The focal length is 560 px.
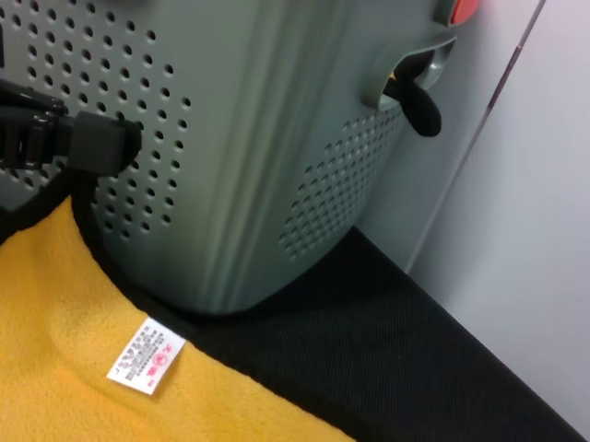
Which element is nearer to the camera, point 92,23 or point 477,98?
point 92,23

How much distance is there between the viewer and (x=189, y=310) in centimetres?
29.9

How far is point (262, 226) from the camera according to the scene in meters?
0.271

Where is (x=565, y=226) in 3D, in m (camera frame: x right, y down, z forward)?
(0.173, 0.003, 0.370)

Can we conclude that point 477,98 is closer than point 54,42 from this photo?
No

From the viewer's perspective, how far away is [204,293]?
291 mm

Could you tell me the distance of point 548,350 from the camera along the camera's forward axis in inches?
15.53

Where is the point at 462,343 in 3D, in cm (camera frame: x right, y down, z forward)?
(10.7, 8.0, 37.4)

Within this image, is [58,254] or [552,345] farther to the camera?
[552,345]

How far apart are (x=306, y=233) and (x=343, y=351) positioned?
0.241 feet

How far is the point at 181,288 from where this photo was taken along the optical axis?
0.956 feet

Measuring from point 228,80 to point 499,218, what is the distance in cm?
25.4

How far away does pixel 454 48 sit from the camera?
1.315ft

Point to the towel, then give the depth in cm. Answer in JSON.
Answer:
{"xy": [55, 360], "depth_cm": 24.3}

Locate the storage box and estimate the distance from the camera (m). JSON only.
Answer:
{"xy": [259, 138], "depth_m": 0.234}

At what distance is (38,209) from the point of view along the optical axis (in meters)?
0.274

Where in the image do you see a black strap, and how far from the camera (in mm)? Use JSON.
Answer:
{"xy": [419, 105], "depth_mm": 289}

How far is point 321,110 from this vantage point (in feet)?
0.793

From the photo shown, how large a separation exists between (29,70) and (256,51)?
11.3cm

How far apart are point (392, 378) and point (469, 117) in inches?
7.71
